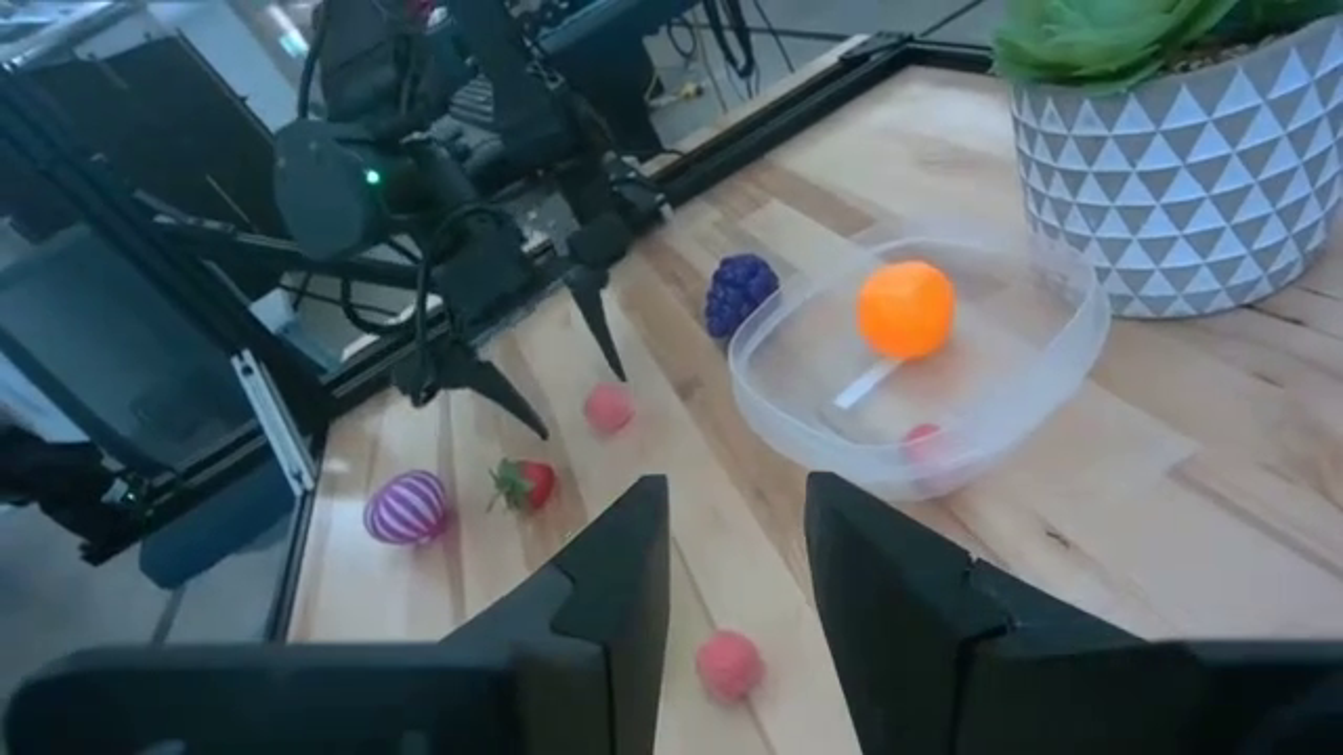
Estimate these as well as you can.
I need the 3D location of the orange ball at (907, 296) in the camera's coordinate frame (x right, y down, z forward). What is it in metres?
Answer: (0.126, -0.046, 0.365)
